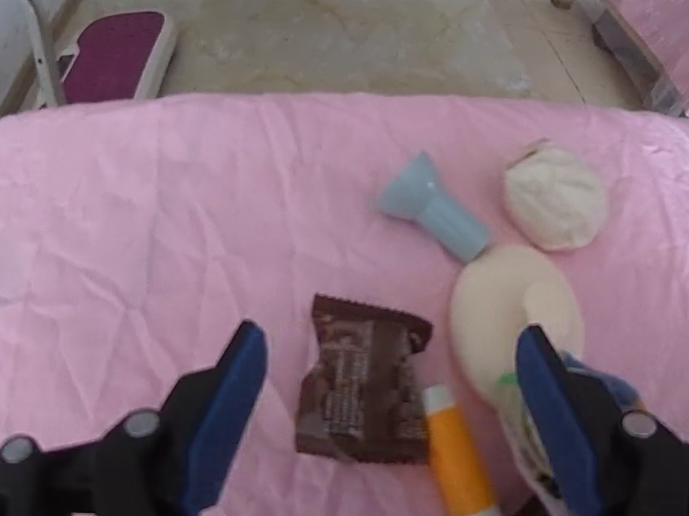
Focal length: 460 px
For a robot that picked up the pink cloth at pixel <113, 238>, which way would it carry it to reach the grey-blue funnel-shaped cup, left or right in the frame?
Answer: Right
As seen in the frame, should the brown foil wrapper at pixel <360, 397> be carried up or down to reach the pink cloth at pixel <113, 238>?
Answer: Up
Does the width of the brown foil wrapper fall short of 9 centimeters?
Answer: Yep
